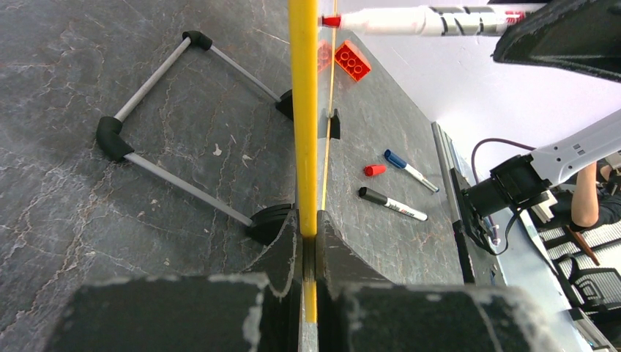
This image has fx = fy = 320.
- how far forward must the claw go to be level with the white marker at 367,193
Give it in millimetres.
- About 121 millimetres
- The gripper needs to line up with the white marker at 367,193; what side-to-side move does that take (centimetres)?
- Right 6 centimetres
